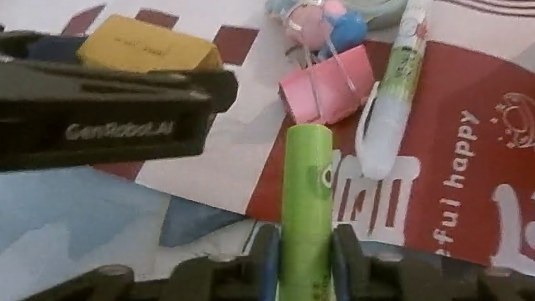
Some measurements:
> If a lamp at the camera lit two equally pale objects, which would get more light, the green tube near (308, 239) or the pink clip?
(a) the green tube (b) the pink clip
a
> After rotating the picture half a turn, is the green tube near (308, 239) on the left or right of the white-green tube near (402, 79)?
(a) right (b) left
a
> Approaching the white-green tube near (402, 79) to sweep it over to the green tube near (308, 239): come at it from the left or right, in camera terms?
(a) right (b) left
a
